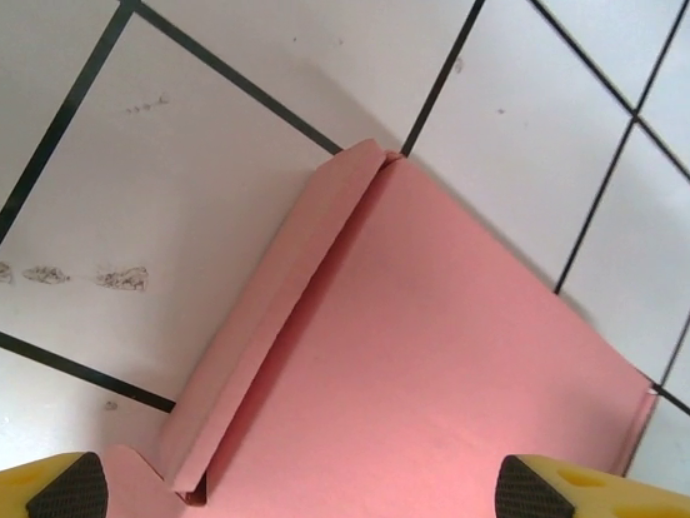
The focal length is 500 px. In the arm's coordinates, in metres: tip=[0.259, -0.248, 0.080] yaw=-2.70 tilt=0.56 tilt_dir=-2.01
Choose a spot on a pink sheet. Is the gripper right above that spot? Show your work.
Pink sheet: at (421, 394)
Going straight down, the gripper lands at: (247, 424)
Offset right in the picture ~ 0.052 m
Offset up in the picture ~ 0.001 m
Picture right, in the arm's axes = (cos(yaw), sin(yaw)) = (cos(-2.70), sin(-2.70)) = (-0.904, -0.427)
Picture up, in the arm's axes = (-sin(yaw), cos(yaw)) = (0.427, -0.904)
Move = offset right * picture right + offset up * picture up = 0.052 * (-0.904, -0.427) + 0.001 * (0.427, -0.904) = (-0.047, -0.023) m
Goal = tip + move = (0.259, -0.248) + (-0.047, -0.023) = (0.212, -0.271) m
Distance to move = sqrt((-0.047)**2 + (-0.023)**2) = 0.052 m
Lined up (within 0.02 m)? 0.052 >= 0.02, so no
